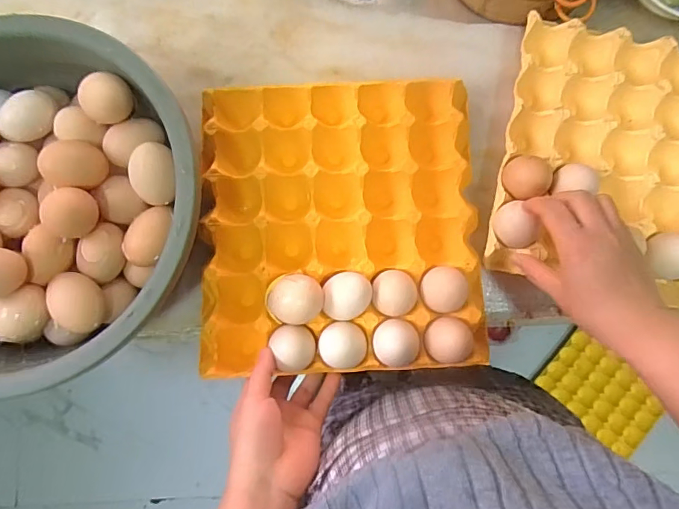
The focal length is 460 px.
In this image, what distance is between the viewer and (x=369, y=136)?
471 mm

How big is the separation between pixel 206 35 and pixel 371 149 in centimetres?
23.2

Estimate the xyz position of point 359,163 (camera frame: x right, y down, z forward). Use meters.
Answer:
(0.020, -0.090, 0.443)

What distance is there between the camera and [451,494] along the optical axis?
0.249m

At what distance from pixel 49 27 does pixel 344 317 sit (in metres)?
0.353

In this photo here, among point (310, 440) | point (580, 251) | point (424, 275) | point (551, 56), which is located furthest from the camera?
point (551, 56)

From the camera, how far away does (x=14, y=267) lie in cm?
39.2

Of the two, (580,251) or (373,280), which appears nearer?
(580,251)

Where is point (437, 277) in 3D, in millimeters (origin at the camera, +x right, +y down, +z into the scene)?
(93, 21, 430)

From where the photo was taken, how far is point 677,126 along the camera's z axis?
469 mm

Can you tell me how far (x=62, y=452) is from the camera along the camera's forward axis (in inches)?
44.57

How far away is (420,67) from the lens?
49.8 centimetres

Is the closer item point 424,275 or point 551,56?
point 424,275

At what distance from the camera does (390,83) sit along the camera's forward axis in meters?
0.455

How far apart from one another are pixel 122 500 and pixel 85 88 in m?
1.141

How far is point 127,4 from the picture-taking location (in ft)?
1.693

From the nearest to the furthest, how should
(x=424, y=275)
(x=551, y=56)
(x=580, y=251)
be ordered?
(x=580, y=251), (x=424, y=275), (x=551, y=56)

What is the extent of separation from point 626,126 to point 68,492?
1.362 metres

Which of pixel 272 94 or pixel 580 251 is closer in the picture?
pixel 580 251

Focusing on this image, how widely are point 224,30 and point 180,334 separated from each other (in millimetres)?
338

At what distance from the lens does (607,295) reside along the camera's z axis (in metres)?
0.332

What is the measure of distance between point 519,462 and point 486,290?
22.8 centimetres

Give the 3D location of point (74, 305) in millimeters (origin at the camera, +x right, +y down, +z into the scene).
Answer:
(-227, 43, 398)
